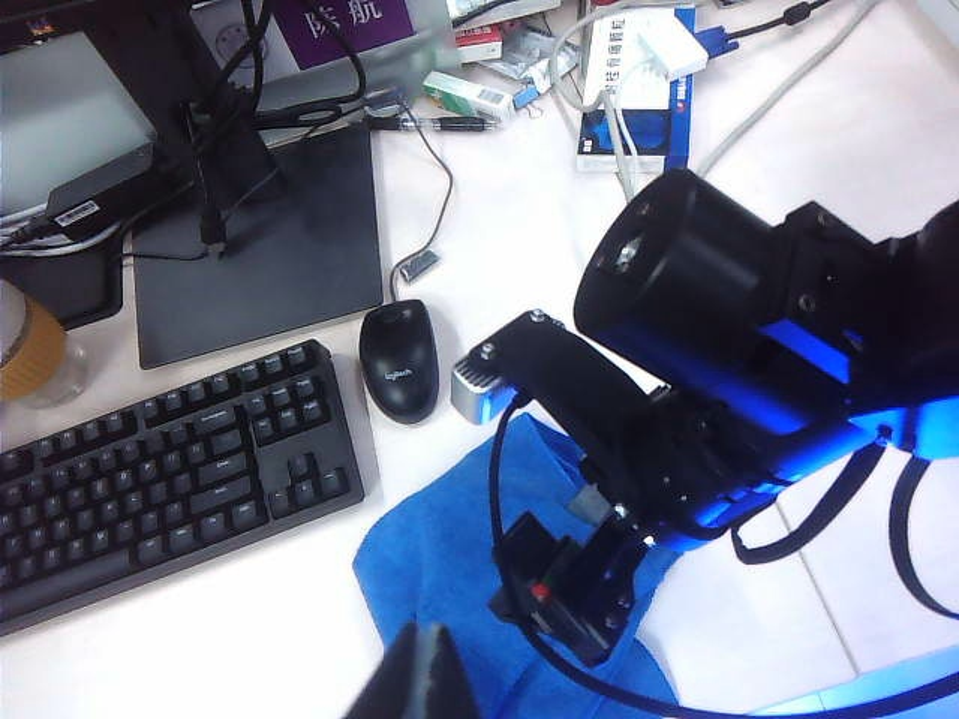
The distance from the camera to the dark mat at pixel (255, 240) is 64.1 centimeters.
From the lens, the black keyboard is about 51.7 centimeters away.
The mouse is approximately 5.9 centimeters in width.
